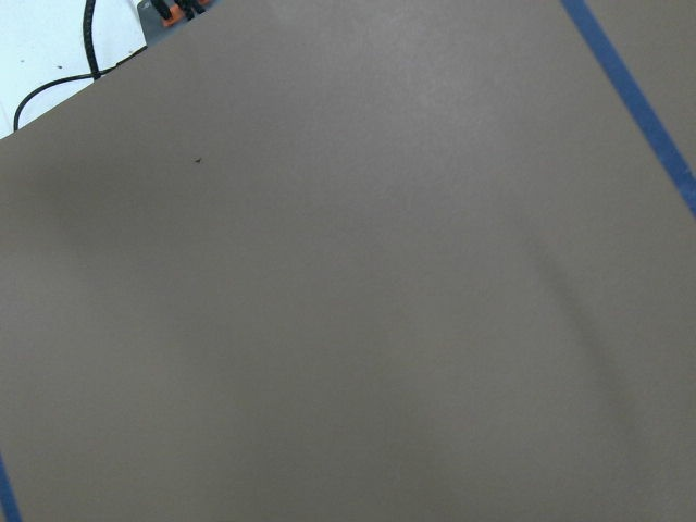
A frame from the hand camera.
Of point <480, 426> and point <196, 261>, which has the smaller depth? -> Point <480, 426>.
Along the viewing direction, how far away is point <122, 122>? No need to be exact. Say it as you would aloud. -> Thirty centimetres.
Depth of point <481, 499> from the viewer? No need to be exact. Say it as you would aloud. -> Twenty-four centimetres.
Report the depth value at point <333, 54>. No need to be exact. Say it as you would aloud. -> Twenty-eight centimetres.
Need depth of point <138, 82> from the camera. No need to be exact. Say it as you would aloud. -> Thirty centimetres.
